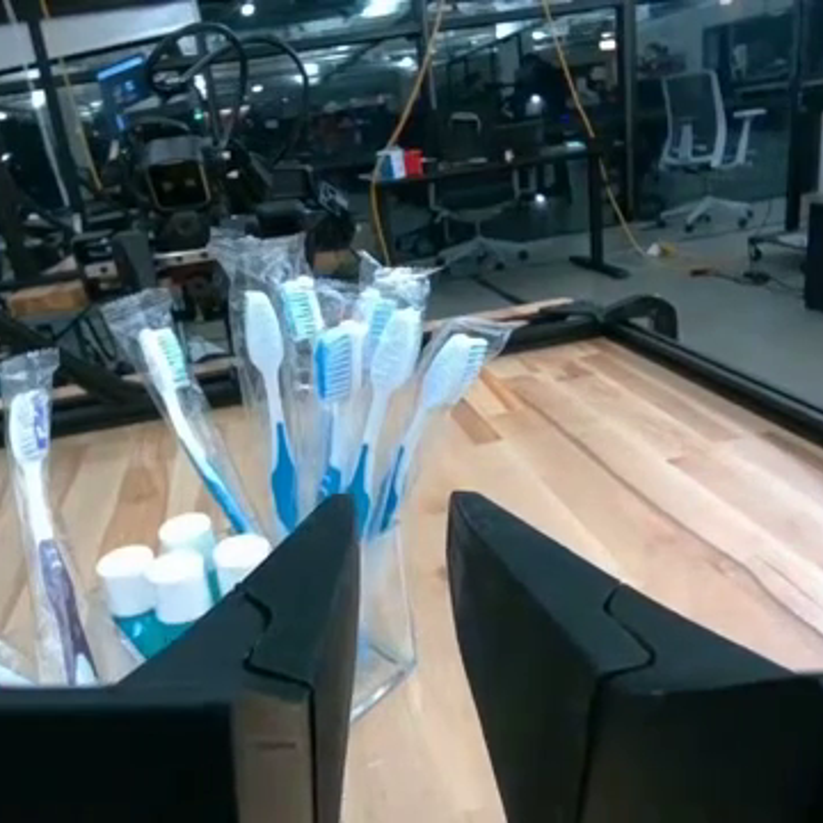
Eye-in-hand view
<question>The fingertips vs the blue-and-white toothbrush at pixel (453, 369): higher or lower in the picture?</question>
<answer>lower</answer>
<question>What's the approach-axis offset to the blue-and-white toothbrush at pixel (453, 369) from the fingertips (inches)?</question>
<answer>about 6.4 inches</answer>
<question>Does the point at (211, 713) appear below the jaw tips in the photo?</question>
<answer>yes</answer>
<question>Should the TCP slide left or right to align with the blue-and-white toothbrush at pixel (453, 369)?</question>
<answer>right</answer>
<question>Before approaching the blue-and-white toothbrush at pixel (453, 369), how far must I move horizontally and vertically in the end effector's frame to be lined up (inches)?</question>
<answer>right: 1.1 inches; down: 1.1 inches</answer>
